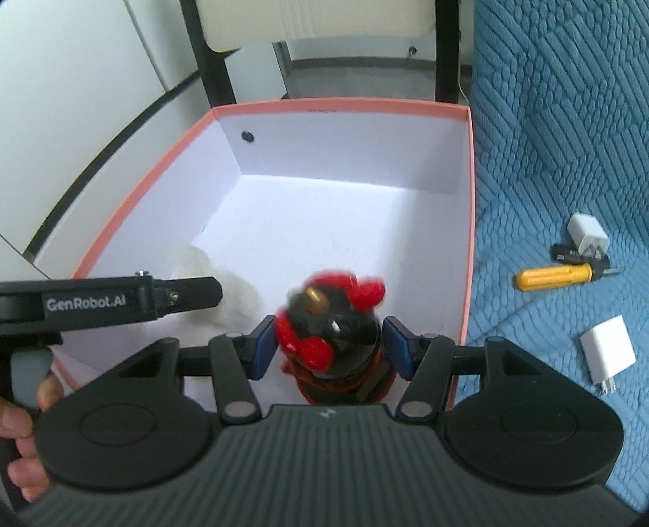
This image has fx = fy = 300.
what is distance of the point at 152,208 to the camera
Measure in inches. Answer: 11.5 in.
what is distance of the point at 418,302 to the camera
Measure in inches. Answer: 10.6 in.
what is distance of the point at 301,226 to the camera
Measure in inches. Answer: 13.8 in.
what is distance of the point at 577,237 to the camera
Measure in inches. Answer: 9.7 in.
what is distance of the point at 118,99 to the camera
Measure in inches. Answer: 13.5 in.
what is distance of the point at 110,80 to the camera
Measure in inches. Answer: 12.4 in.
